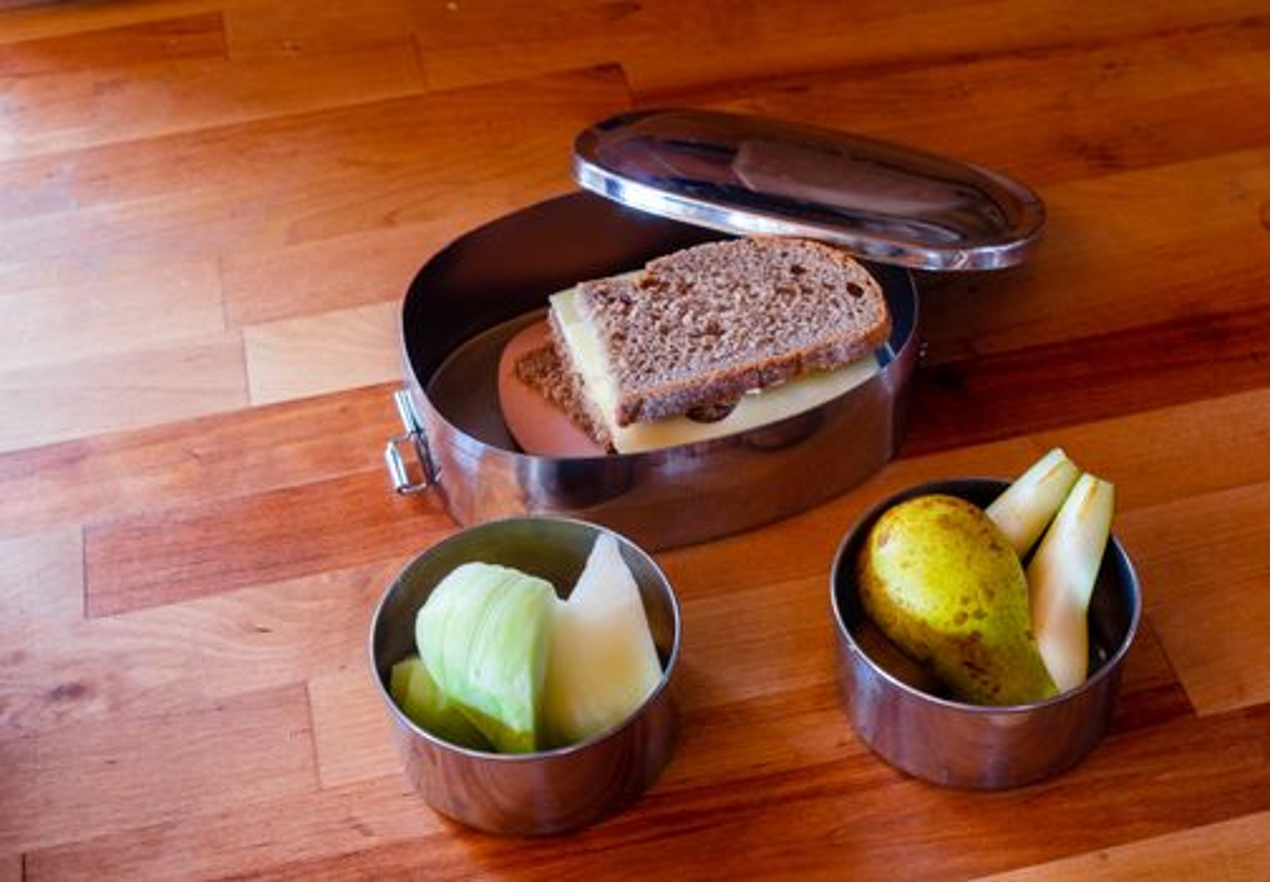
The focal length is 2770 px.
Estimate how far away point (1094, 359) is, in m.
0.959
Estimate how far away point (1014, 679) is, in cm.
80.8
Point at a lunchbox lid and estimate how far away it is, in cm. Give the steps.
Position in the image: (812, 190)
Opposite edges: (575, 144), (1039, 230)
Span in pixels = sqrt((1039 - 575)**2 + (230 - 144)**2) = 472 px
Physical span ~ 15.9 cm
Distance from the camera = focal length * physical span / span in pixels = 2770 * 15.9 / 472 = 93.3 cm
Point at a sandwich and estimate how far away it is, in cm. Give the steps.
Position in the image: (709, 341)
Opposite edges: (522, 379), (885, 303)
Span in pixels = sqrt((885 - 522)**2 + (379 - 303)**2) = 371 px
Physical span ~ 12.2 cm
Distance from the camera = focal length * physical span / span in pixels = 2770 * 12.2 / 371 = 91.1 cm
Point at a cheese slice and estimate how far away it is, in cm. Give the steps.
Position in the image: (684, 424)
Opposite edges: (578, 371), (868, 379)
Span in pixels = sqrt((868 - 578)**2 + (379 - 371)**2) = 290 px
Physical span ~ 9.5 cm
Distance from the camera = focal length * physical span / span in pixels = 2770 * 9.5 / 290 = 90.7 cm
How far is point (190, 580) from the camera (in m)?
0.898
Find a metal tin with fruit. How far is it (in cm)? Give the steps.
Position in the image: (961, 724)
Opposite edges: (840, 661), (1115, 696)
Span in pixels = sqrt((1115 - 840)**2 + (696 - 661)**2) = 277 px
Physical span ~ 8.2 cm
Distance from the camera = focal length * physical span / span in pixels = 2770 * 8.2 / 277 = 82.0 cm
